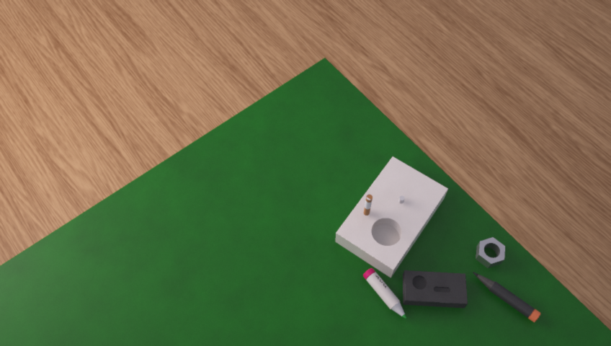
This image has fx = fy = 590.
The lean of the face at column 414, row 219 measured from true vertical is 90°.
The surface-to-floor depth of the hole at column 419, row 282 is 0.6 centimetres.
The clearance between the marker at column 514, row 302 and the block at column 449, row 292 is 1.6 centimetres.
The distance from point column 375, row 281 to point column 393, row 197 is 13.7 centimetres.
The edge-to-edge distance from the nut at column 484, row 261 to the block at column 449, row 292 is 3.9 centimetres.
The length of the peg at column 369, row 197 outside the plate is 5.5 centimetres.
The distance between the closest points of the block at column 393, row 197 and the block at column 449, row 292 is 1.2 centimetres.
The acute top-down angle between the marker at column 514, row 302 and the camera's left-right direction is 40°.
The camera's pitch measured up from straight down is 29°.
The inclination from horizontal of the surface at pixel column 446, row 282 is 1°.
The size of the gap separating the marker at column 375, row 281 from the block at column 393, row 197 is 0.7 centimetres.
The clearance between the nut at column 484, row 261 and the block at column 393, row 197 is 8.3 centimetres.
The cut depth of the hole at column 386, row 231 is 2.5 centimetres.
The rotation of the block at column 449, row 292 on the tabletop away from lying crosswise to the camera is 4°.
